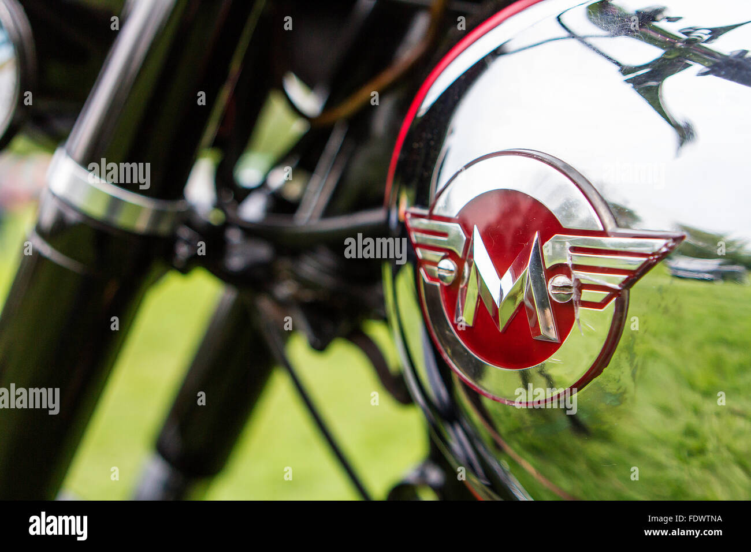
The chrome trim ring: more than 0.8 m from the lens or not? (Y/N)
N.

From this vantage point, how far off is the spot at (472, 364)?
0.377 m, roughly.

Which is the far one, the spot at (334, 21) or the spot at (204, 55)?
The spot at (334, 21) is the farther one.

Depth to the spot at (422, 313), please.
Looks like 0.394 m.

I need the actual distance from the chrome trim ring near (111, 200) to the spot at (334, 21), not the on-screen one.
They're about 0.191 m apart.

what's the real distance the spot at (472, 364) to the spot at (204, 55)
I get 0.167 m.

